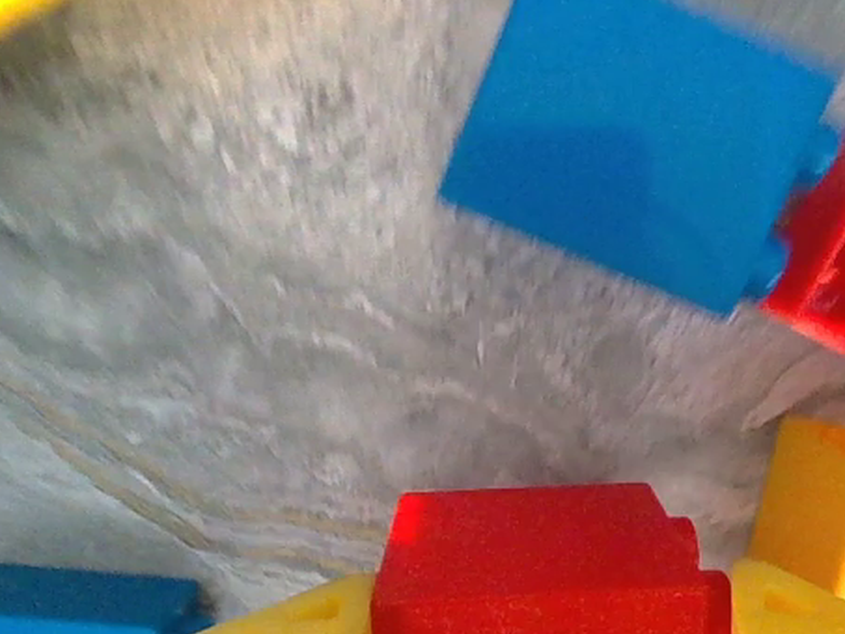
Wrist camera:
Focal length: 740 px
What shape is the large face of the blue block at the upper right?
It is roughly square.

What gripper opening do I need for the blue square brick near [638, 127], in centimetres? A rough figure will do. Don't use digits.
Four centimetres.

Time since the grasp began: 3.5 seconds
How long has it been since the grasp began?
3.5 seconds

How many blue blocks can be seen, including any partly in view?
Two blue blocks

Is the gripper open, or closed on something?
The gripper is closed on a red block.

